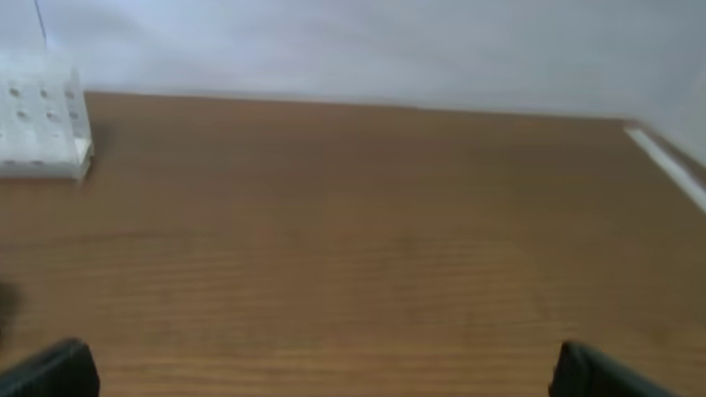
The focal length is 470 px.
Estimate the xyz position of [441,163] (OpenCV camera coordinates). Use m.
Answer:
(0.093, -0.036, 0.517)

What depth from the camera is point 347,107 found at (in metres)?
0.60

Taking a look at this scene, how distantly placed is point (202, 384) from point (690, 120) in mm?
747

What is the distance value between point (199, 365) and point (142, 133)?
30.0 centimetres

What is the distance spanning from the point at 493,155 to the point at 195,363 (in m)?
0.41

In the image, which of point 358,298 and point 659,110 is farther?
point 659,110

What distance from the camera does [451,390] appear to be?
10.99 inches

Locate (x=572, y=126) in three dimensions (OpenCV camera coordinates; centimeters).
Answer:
(29.2, -9.5, 65.6)

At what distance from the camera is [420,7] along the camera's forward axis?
22.32 inches

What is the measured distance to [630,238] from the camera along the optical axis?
445 mm

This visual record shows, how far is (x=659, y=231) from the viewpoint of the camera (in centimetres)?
46.5

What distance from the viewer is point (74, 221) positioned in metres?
0.35

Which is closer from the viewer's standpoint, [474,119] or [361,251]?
[361,251]

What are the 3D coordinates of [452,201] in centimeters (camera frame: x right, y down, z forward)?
(9.4, 0.3, 45.6)

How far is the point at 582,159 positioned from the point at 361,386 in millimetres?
429

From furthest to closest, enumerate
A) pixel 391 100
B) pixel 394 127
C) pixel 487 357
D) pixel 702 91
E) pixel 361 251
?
pixel 702 91, pixel 391 100, pixel 394 127, pixel 361 251, pixel 487 357

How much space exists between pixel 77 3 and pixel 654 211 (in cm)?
63.9

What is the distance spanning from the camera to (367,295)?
335mm

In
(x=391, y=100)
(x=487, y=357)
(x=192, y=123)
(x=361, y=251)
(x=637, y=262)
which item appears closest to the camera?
(x=487, y=357)

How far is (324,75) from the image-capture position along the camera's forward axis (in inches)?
23.27

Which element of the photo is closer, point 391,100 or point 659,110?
point 391,100

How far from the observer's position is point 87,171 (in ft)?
1.35

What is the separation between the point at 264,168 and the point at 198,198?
0.08m
